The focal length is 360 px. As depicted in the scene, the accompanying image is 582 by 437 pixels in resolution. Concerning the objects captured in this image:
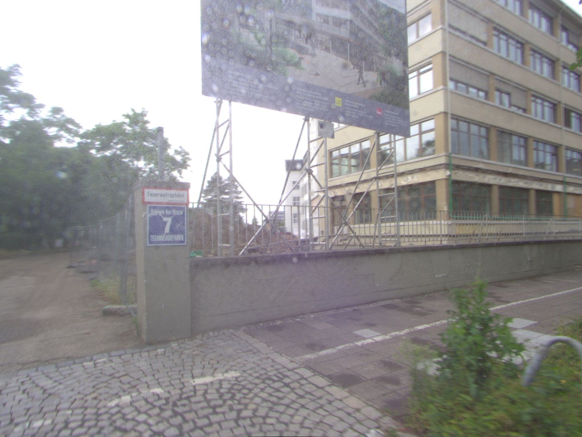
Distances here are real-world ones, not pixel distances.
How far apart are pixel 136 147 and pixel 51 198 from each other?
44.9ft

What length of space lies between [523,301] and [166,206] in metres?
6.72

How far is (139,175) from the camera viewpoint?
2839 cm

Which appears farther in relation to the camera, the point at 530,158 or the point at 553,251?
the point at 530,158

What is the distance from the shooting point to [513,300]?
6977mm

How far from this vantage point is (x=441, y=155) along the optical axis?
23.5 metres

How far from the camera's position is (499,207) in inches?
1059

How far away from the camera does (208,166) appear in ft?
22.2

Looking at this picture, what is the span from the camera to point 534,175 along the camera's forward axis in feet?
98.8

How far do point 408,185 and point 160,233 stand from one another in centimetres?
2394

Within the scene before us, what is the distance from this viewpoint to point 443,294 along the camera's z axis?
7590 mm

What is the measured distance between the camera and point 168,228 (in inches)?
178

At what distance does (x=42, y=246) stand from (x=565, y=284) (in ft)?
143

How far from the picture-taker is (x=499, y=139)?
2951cm

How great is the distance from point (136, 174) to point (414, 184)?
20.6 metres

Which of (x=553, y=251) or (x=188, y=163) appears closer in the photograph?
(x=553, y=251)

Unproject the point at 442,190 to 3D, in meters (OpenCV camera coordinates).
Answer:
(9.85, -1.78, 23.63)

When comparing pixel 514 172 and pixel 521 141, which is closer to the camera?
pixel 514 172

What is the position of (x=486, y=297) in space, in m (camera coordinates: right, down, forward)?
(3.89, 1.52, 7.21)

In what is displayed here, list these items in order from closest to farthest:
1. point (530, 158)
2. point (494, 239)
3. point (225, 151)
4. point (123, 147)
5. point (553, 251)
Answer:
point (225, 151) → point (494, 239) → point (553, 251) → point (123, 147) → point (530, 158)

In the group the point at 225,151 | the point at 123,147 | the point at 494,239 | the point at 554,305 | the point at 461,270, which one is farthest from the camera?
the point at 123,147

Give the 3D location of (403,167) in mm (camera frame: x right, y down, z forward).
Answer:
(8151, -3531, 26153)

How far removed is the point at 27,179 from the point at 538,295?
34.3 metres
